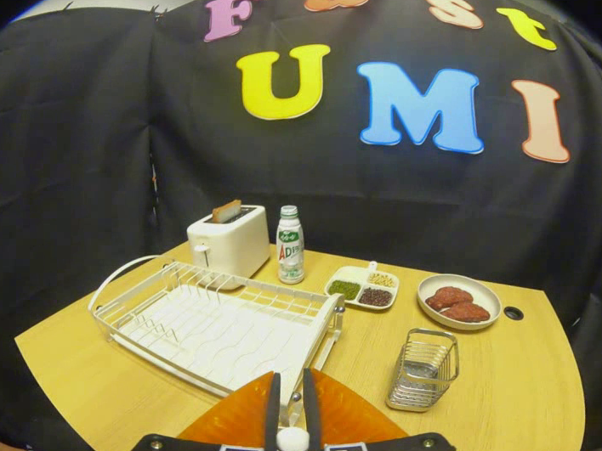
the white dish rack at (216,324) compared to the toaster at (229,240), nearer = white dish rack
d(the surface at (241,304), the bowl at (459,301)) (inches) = 18
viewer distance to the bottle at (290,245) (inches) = 24
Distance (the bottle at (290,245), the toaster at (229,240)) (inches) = 5
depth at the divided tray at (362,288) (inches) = 23
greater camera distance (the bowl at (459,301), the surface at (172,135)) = surface at (172,135)
